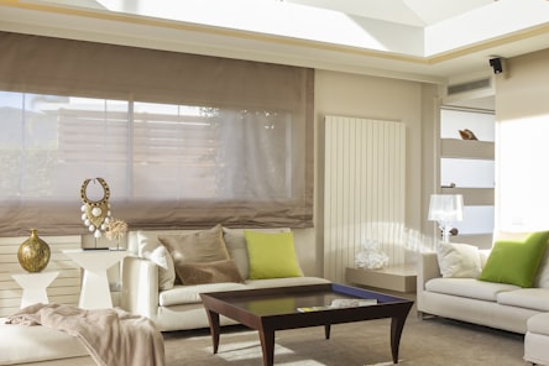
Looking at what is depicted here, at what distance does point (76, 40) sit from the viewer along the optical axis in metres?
6.40

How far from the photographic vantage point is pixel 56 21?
590cm

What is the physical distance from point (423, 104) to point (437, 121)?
10.8 inches

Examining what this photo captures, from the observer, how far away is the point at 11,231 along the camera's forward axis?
6121mm

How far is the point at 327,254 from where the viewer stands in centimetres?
748

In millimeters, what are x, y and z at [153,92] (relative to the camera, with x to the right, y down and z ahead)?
(-1119, -859, 6703)

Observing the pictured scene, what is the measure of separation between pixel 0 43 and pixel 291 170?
2.91 m

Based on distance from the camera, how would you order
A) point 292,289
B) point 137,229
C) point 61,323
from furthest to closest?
1. point 137,229
2. point 292,289
3. point 61,323

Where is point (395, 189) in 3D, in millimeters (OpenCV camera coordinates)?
(1420, 79, 7878)

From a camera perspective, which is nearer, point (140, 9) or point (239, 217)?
point (140, 9)

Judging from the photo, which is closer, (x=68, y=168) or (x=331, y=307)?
(x=331, y=307)

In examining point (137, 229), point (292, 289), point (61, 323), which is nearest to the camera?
point (61, 323)

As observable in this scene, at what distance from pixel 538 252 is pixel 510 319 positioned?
28.9 inches

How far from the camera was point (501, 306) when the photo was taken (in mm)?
5180

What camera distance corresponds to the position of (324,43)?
21.1ft

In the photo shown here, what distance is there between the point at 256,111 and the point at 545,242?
10.4ft

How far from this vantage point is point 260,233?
669 centimetres

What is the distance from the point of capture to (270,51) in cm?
677

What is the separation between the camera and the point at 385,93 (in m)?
7.91

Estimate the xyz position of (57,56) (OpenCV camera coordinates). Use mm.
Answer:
(-1885, -1113, 6346)

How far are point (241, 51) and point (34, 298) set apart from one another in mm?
2935

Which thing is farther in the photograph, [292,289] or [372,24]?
[372,24]

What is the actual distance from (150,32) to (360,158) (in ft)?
9.01
